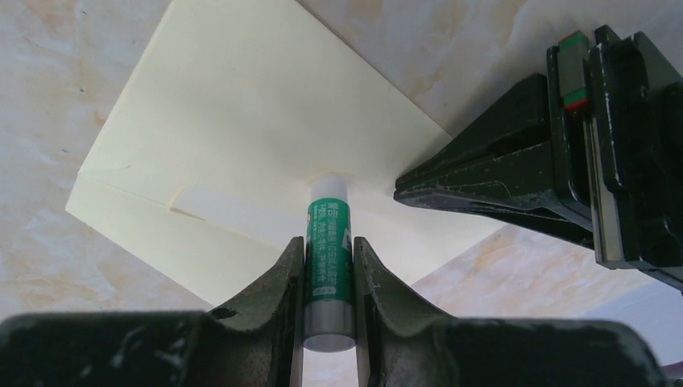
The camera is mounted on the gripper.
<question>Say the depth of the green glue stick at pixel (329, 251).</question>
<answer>13.2 cm, roughly.</answer>
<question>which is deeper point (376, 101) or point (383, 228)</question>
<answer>The more distant is point (383, 228).</answer>
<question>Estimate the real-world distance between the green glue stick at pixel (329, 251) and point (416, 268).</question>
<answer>The distance is about 13.7 cm.</answer>
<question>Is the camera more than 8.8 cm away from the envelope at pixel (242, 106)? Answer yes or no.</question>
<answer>Yes</answer>
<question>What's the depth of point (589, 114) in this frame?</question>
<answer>10.7 cm.</answer>
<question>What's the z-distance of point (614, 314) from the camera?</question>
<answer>Approximately 41.5 cm.</answer>
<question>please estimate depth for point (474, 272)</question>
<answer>27.6 cm.</answer>
